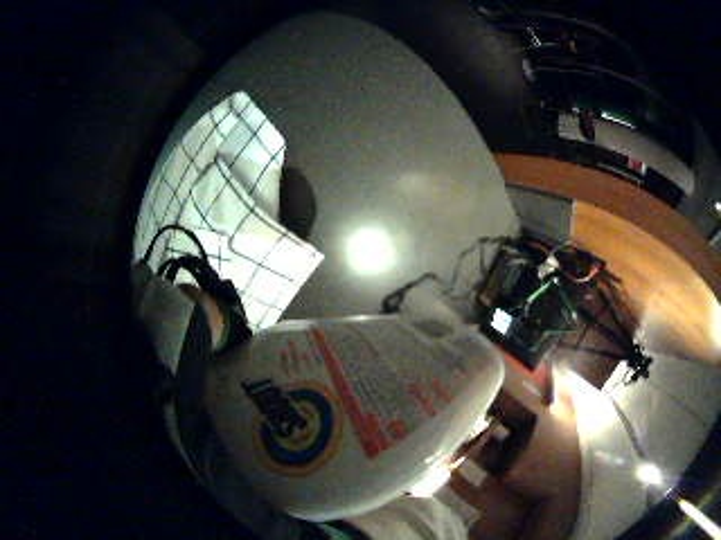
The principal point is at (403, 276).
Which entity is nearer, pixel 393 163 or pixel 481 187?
pixel 393 163

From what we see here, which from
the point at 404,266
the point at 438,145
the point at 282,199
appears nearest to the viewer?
the point at 282,199

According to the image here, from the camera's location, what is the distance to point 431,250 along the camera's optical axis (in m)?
0.396

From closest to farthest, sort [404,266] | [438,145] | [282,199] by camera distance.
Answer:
[282,199] → [438,145] → [404,266]

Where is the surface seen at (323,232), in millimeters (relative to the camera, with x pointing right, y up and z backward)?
(-125, 68, -248)

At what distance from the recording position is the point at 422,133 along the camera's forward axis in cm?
24.3

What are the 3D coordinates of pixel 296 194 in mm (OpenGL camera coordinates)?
(-149, 114, -198)

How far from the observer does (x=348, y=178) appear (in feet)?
0.741

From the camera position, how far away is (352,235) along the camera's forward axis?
0.904 feet

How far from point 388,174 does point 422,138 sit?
0.316ft

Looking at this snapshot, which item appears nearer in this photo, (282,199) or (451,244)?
(282,199)

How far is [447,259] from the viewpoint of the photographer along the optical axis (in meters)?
0.437

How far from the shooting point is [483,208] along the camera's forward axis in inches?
16.58

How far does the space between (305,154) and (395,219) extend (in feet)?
0.607

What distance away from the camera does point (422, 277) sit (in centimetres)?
41.6

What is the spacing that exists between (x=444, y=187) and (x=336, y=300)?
319mm

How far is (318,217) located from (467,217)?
13.54 inches

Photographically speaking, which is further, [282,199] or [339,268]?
[339,268]

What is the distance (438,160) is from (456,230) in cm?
17.5

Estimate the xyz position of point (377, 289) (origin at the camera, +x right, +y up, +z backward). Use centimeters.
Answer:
(-5.5, -2.8, -36.2)

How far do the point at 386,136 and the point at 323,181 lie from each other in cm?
12.3

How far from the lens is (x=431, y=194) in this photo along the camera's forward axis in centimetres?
31.9

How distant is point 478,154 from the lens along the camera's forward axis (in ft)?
1.069
